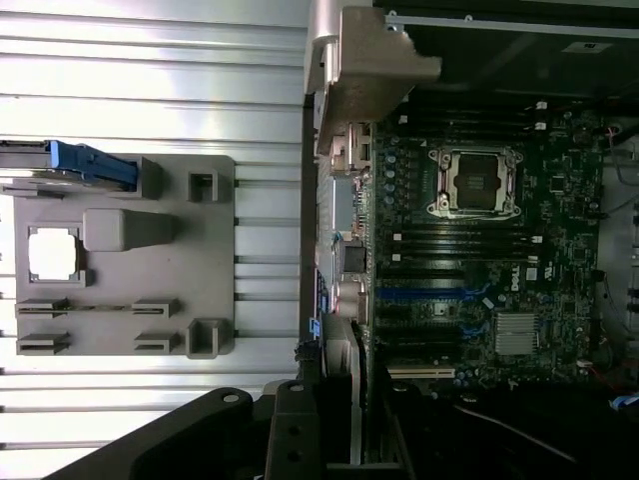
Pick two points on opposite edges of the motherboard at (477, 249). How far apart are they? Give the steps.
Actual size ≈ 28.9 cm
Endpoints: (473, 385), (482, 109)
Size in the image = √((482 - 473)² + (385 - 109)²) = 276 px
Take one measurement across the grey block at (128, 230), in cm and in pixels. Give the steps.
Actual size ≈ 2.7 cm
Endpoints: (128, 210), (128, 249)
Size in the image = 249 - 210 = 39 px
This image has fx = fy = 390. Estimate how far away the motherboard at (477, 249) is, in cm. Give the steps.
Distance from the camera = focal length · actual size / size in the image = 390 · 28.9 / 276 = 40.8 cm
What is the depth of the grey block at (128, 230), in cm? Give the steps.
Distance from the camera = focal length · actual size / size in the image = 390 · 2.7 / 39 = 27.0 cm
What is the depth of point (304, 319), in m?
0.41
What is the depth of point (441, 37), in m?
0.27
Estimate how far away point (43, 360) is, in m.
0.41
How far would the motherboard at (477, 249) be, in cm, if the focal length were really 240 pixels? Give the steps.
Distance from the camera = focal length · actual size / size in the image = 240 · 28.9 / 276 = 25.1 cm
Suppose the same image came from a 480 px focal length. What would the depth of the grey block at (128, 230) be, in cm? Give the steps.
Distance from the camera = focal length · actual size / size in the image = 480 · 2.7 / 39 = 33.2 cm
